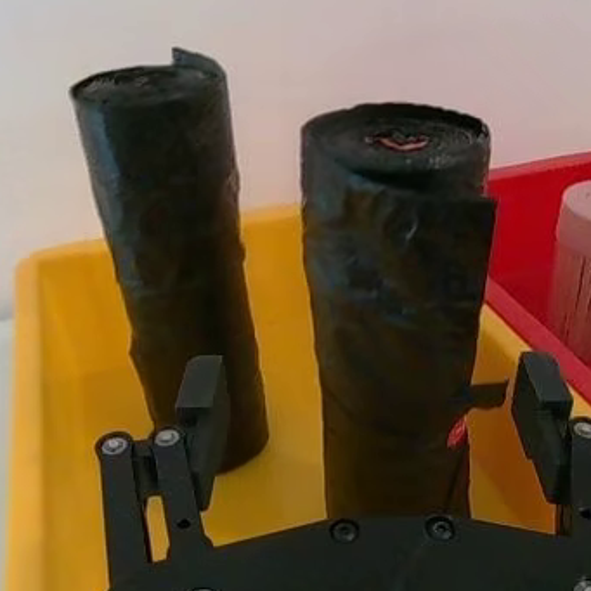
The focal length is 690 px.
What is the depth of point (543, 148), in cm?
47.2
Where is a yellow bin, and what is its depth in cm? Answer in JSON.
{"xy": [78, 392], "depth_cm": 33.1}
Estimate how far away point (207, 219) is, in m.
0.224
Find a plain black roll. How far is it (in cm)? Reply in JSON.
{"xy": [155, 123], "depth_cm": 20.1}
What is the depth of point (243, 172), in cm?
39.9
